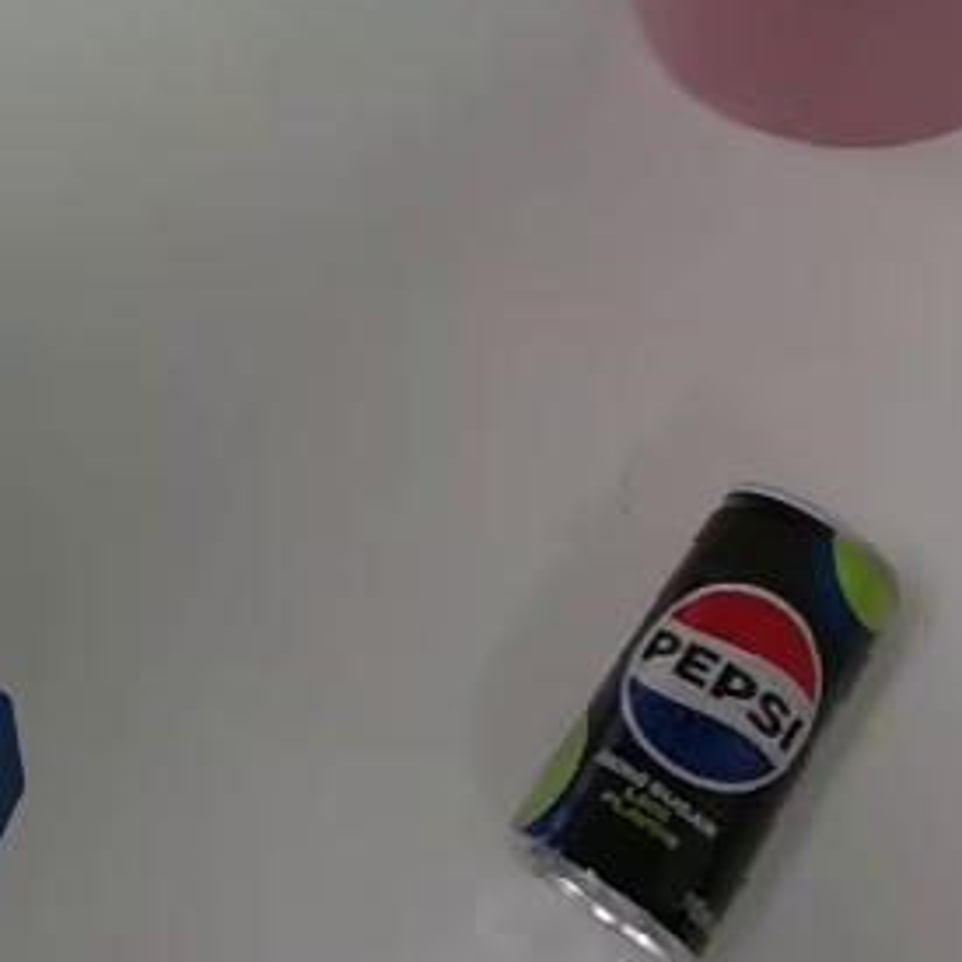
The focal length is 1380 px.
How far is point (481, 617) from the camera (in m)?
0.381
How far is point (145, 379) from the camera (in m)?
0.428
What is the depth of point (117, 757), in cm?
37.0
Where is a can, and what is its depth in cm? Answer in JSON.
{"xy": [708, 718], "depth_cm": 31.2}
